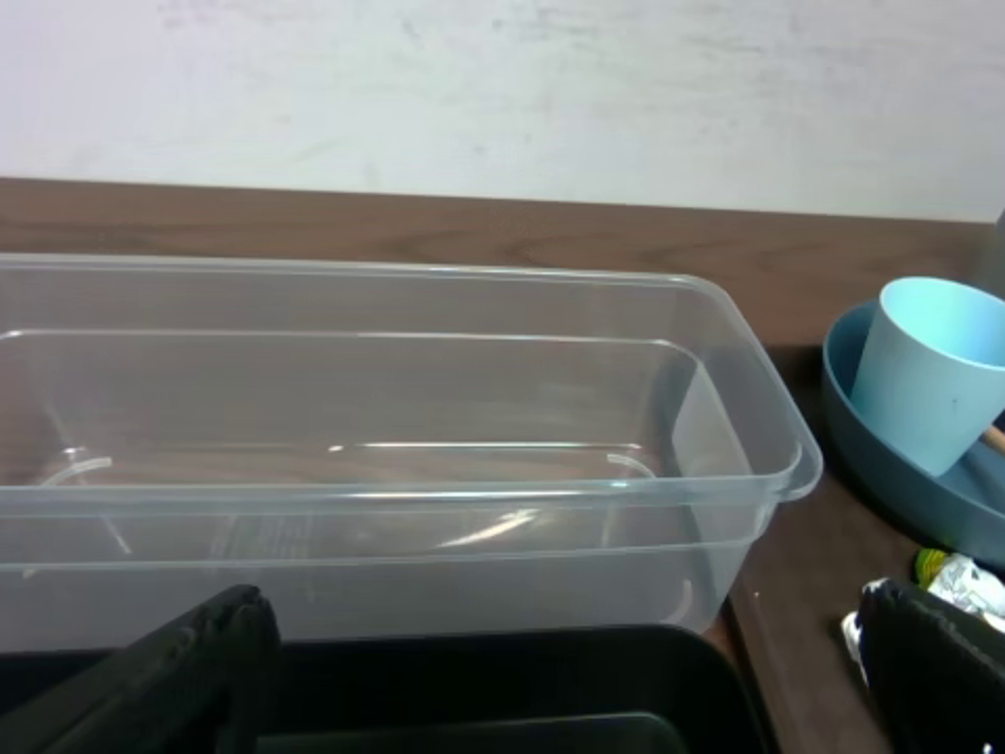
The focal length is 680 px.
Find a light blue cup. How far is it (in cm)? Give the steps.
Position in the image: (939, 396)
Opposite edges: (877, 312), (998, 415)
Apparent size = sqrt((998 - 877)^2 + (415 - 312)^2) = 159 px
Actual size ≈ 7.1 cm
Distance from the camera = focal length * actual size / apparent size = 680 * 7.1 / 159 = 30.4 cm
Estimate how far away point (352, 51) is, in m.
0.520
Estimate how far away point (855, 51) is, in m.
0.560
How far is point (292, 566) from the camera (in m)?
0.204
